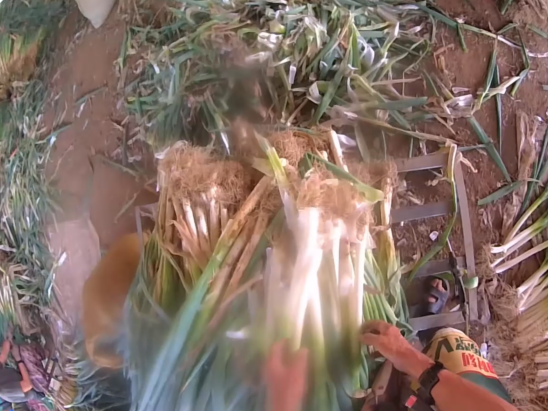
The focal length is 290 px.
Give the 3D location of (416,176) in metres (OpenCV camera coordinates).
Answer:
(0.534, -0.115, 0.990)

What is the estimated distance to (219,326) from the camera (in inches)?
22.69

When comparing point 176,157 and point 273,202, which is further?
point 176,157

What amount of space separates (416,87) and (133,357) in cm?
139.8

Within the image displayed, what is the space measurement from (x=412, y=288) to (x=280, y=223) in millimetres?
708

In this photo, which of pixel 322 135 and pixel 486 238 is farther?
pixel 486 238

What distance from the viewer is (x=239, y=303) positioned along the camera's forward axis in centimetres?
57.4

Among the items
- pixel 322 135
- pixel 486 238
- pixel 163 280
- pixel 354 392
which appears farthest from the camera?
pixel 486 238

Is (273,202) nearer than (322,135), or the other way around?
(273,202)

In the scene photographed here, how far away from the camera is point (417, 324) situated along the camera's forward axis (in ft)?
2.40

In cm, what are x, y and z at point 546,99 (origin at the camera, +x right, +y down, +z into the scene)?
(122.0, -51.2, 79.3)

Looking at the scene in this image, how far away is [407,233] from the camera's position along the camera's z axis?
1008 millimetres

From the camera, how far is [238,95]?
3.607ft

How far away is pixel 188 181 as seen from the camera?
63.8cm

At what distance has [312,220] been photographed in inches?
19.66

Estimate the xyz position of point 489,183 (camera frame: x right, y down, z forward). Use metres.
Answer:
(0.854, -0.094, 0.912)

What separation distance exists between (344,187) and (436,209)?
395 millimetres

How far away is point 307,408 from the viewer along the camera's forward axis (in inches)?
19.89

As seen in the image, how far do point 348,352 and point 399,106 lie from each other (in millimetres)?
908

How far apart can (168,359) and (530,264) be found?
134.0 cm

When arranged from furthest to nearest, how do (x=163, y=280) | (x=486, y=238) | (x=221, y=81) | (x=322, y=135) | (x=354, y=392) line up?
(x=221, y=81) → (x=486, y=238) → (x=322, y=135) → (x=163, y=280) → (x=354, y=392)

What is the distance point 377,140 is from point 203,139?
734 millimetres

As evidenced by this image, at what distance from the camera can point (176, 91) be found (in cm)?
114.7
